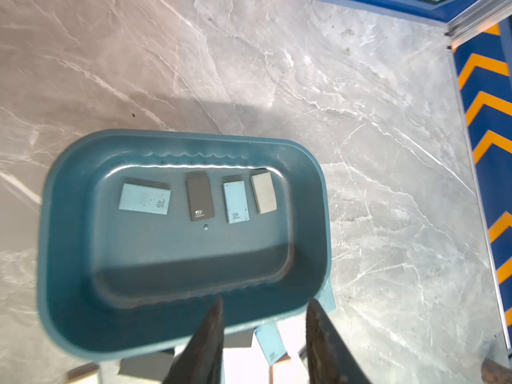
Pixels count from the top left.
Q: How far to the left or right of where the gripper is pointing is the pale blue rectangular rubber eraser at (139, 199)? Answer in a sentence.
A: The lateral offset of the pale blue rectangular rubber eraser at (139, 199) from the gripper fingertips is 129 millimeters left.
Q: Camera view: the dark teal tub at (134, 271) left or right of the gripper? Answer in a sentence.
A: For alignment with the dark teal tub, the direction of travel is left.
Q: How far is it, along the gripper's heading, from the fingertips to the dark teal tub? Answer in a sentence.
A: The forward offset of the dark teal tub from the gripper's fingertips along the gripper's pointing direction is 108 millimeters.
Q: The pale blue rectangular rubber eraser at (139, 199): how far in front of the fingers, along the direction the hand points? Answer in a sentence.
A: Looking down the gripper's axis, the fingertips are behind the pale blue rectangular rubber eraser at (139, 199) by 140 millimeters.
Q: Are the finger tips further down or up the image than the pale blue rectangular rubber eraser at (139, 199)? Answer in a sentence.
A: The finger tips are further down in the image.
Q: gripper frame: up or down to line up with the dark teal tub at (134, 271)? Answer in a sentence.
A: In the tool frame, pointing straight at the dark teal tub at (134, 271) requires the gripper to move down.
